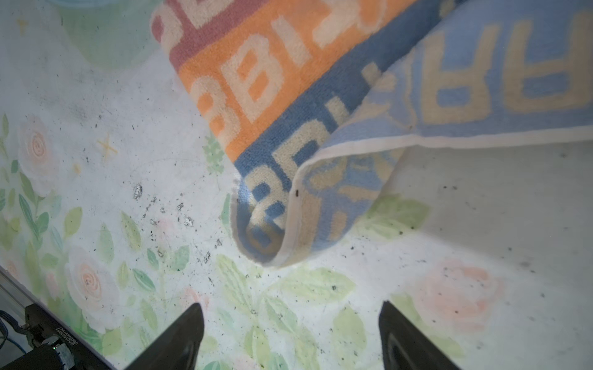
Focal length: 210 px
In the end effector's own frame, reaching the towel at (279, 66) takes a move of 0.005 m to the left, 0.096 m up and 0.072 m forward.
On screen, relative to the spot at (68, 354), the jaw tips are higher.
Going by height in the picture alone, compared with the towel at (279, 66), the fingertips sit lower.
